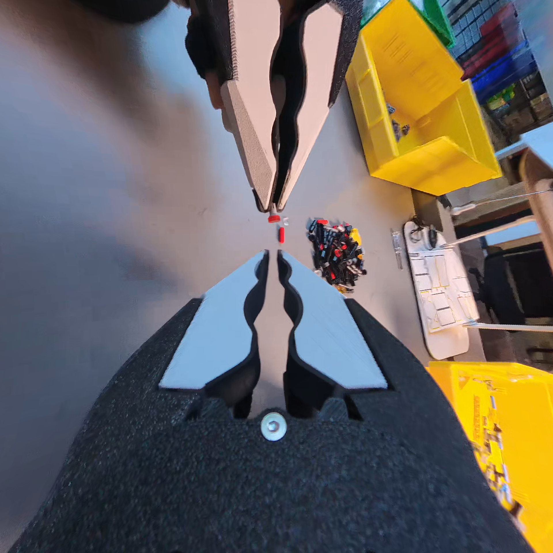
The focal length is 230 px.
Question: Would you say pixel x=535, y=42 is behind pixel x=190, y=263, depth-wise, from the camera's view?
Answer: yes

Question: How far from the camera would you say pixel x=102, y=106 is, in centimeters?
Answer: approximately 16.4 centimeters

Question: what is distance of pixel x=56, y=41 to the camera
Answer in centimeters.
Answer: approximately 15.6 centimeters

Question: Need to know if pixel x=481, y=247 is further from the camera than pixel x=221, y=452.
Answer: yes

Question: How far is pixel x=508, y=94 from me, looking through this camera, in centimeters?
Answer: approximately 372.1 centimeters

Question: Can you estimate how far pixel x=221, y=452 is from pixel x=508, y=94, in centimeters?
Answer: approximately 601.6 centimeters

